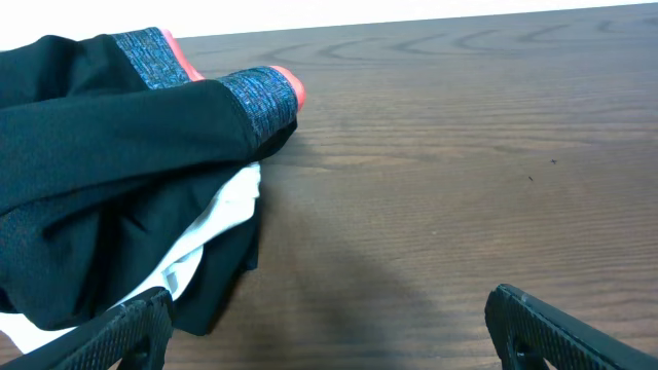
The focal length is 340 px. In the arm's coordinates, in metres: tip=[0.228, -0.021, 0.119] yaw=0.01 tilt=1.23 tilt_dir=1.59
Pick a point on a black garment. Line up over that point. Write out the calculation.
Black garment: pixel (121, 152)
Spot straight below the gripper: below the picture
Error right in the picture: about -0.093 m
Error up in the picture: about 0.071 m
Picture right, in the arm's axes = (cos(yaw), sin(yaw)) = (cos(0.01), sin(0.01)) = (1.000, 0.010)
Picture up, in the arm's axes = (-sin(yaw), cos(yaw)) = (-0.010, 1.000)
Move = error right * picture right + error up * picture up = -0.093 * (1.000, 0.010) + 0.071 * (-0.010, 1.000) = (-0.094, 0.070) m
Target = tip + move = (0.228, -0.021) + (-0.094, 0.070) = (0.134, 0.049) m
Distance to move = sqrt((-0.094)^2 + 0.070^2) = 0.117 m
Lined up to begin with (within 0.02 m)? 0.117 >= 0.02, so no
